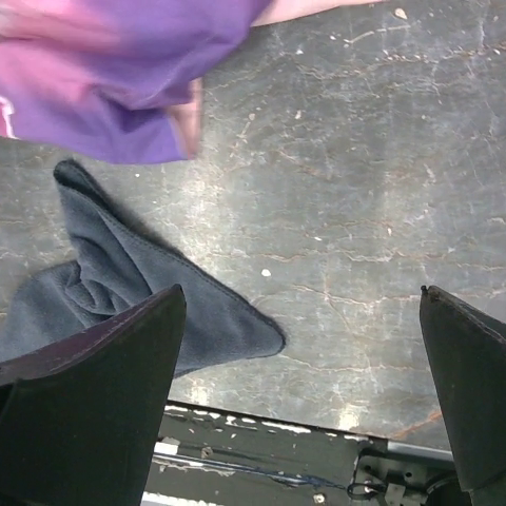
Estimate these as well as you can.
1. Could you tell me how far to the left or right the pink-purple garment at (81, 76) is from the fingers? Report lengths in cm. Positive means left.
15.5
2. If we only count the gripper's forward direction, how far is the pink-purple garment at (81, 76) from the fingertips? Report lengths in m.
0.197
